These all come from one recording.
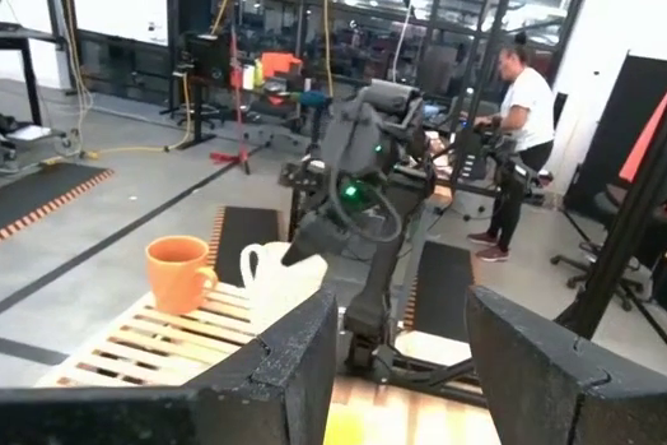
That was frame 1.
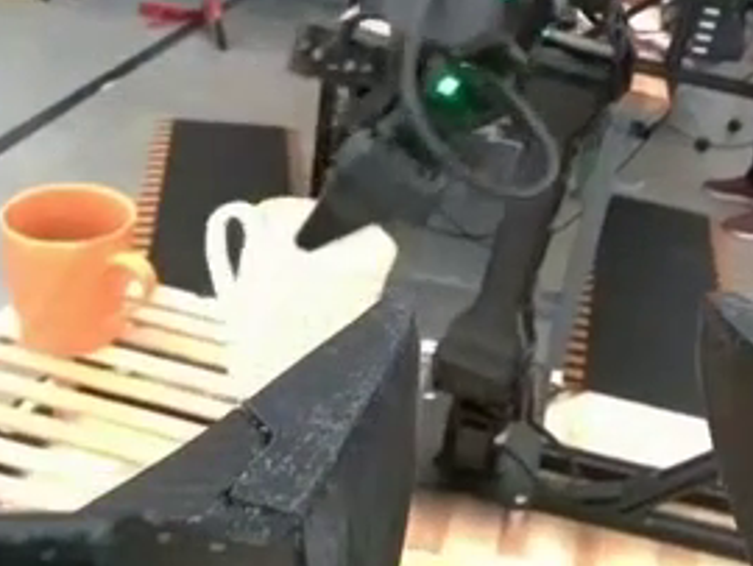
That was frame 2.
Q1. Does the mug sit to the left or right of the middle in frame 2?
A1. Left

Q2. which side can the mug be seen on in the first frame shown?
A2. Left

